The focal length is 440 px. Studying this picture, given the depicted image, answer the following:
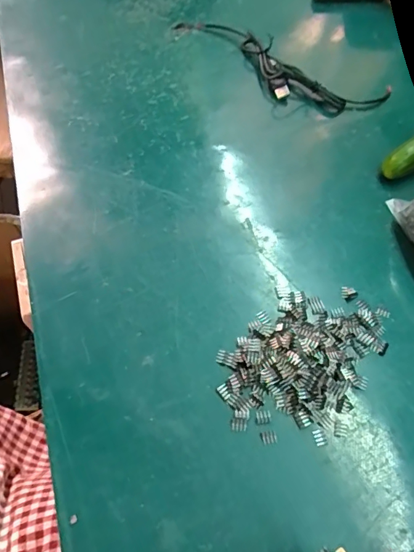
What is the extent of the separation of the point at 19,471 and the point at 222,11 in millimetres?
542

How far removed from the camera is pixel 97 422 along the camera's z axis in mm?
280

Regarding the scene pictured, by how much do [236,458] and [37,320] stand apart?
166 mm

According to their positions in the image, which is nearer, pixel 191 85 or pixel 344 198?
pixel 344 198

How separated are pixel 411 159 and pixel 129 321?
0.277 m

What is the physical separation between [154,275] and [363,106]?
288 millimetres

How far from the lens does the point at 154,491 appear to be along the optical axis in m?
0.262

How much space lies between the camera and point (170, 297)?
1.074 feet

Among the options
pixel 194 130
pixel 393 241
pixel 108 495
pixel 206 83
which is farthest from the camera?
pixel 206 83

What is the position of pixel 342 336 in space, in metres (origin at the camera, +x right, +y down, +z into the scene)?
(0.097, 0.043, 0.312)

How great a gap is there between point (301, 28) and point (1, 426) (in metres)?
0.565

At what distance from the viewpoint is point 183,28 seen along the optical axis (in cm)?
49.7

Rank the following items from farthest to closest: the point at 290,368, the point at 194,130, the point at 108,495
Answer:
the point at 194,130 → the point at 290,368 → the point at 108,495

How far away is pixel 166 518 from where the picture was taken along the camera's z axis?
0.256 metres

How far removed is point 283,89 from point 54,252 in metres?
0.278

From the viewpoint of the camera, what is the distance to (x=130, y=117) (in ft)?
1.382

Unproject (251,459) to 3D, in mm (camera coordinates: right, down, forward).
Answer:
(28, 116, 274)

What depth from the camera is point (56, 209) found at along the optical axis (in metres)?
0.359

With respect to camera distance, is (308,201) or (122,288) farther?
(308,201)

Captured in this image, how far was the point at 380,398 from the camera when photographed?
0.297m

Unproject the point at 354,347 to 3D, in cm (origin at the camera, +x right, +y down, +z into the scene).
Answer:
(10.5, 5.1, 31.2)

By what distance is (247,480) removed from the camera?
0.880 ft
